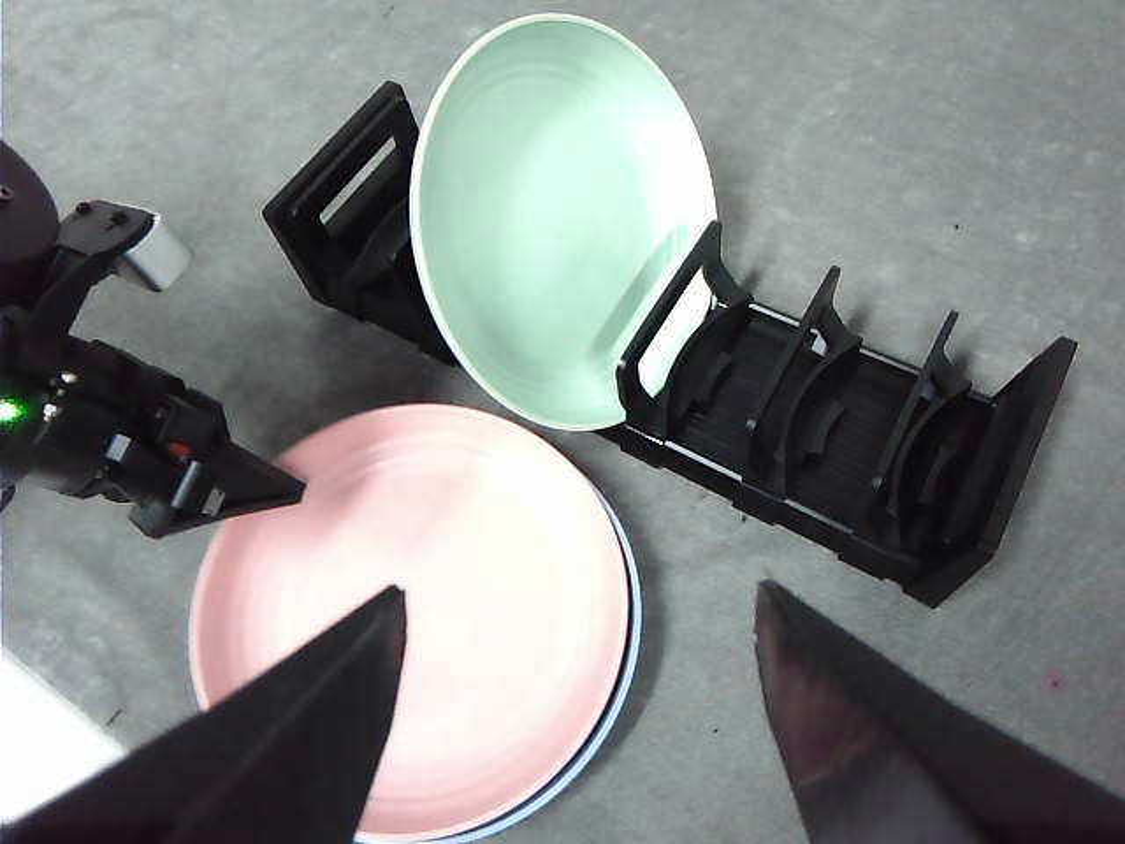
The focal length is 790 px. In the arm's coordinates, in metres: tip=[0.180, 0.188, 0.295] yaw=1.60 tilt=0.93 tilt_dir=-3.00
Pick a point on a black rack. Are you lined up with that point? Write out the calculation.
Black rack: pixel (862, 449)
Where the gripper would land if lowered vertically: (663, 808)
Gap right in the picture ≈ 0.115 m
Gap up in the picture ≈ 0.171 m
Picture right, in the arm's axes = (cos(yaw), sin(yaw)) = (cos(1.60), sin(1.60)) = (-0.029, 1.000)
Picture up, in the arm's axes = (-sin(yaw), cos(yaw)) = (-1.000, -0.029)
Move = gap right × picture right + gap up × picture up = 0.115 × (-0.029, 1.000) + 0.171 × (-1.000, -0.029) = (-0.174, 0.110) m
Goal = tip + move = (0.180, 0.188) + (-0.174, 0.110) = (0.006, 0.298) m
Distance to move = √((-0.174)² + 0.110²) = 0.206 m
Lined up (within 0.02 m)? 0.206 ≥ 0.02, so no
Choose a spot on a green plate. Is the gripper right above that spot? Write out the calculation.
Green plate: pixel (565, 194)
Where the gripper would land if lowered vertically: (663, 808)
Gap right in the picture ≈ -0.032 m
Gap up in the picture ≈ 0.279 m
Picture right, in the arm's axes = (cos(yaw), sin(yaw)) = (cos(1.60), sin(1.60)) = (-0.029, 1.000)
Picture up, in the arm's axes = (-sin(yaw), cos(yaw)) = (-1.000, -0.029)
Move = gap right × picture right + gap up × picture up = -0.032 × (-0.029, 1.000) + 0.279 × (-1.000, -0.029) = (-0.278, -0.040) m
Goal = tip + move = (0.180, 0.188) + (-0.278, -0.040) = (-0.098, 0.148) m
Distance to move = √((-0.278)² + (-0.040)²) = 0.281 m
Lined up (within 0.02 m)? 0.281 ≥ 0.02, so no
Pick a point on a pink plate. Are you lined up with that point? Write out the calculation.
Pink plate: pixel (443, 502)
Where the gripper would land if lowered vertically: (663, 808)
Gap right in the picture ≈ -0.109 m
Gap up in the picture ≈ 0.146 m
Picture right, in the arm's axes = (cos(yaw), sin(yaw)) = (cos(1.60), sin(1.60)) = (-0.029, 1.000)
Picture up, in the arm's axes = (-sin(yaw), cos(yaw)) = (-1.000, -0.029)
Move = gap right × picture right + gap up × picture up = -0.109 × (-0.029, 1.000) + 0.146 × (-1.000, -0.029) = (-0.143, -0.113) m
Goal = tip + move = (0.180, 0.188) + (-0.143, -0.113) = (0.037, 0.075) m
Distance to move = √((-0.143)² + (-0.113)²) = 0.182 m
Lined up (within 0.02 m)? 0.182 ≥ 0.02, so no
